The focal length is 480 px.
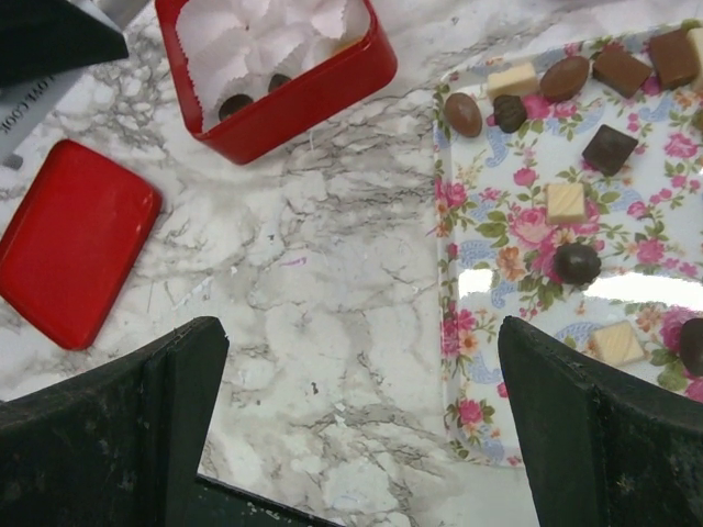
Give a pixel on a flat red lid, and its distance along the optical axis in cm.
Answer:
[71,240], 51.7 cm

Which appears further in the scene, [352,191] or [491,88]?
[352,191]

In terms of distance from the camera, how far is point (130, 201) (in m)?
0.49

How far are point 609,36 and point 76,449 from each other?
0.40 m

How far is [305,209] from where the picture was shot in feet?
1.37

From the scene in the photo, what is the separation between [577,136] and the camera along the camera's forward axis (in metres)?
0.34

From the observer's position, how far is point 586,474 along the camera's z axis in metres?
0.08

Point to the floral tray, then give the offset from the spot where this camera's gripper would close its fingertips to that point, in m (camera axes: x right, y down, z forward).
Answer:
(480, 362), offset (0.089, 0.051, 0.185)

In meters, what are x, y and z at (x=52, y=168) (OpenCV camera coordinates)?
(-0.339, -0.108, 0.554)

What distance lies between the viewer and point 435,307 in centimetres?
35.7

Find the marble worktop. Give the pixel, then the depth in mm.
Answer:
(325, 275), 398 mm

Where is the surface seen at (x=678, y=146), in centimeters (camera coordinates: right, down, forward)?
(22.2, -8.0, 31.1)

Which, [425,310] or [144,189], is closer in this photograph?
[425,310]

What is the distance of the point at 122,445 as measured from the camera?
0.300 ft

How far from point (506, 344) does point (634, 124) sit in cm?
27.2

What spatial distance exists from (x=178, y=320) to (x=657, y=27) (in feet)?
1.48

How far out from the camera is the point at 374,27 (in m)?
0.36

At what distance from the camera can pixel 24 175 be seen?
1.895 ft

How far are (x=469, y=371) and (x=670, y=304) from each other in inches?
5.42

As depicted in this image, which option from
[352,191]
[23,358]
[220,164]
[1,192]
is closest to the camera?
[352,191]
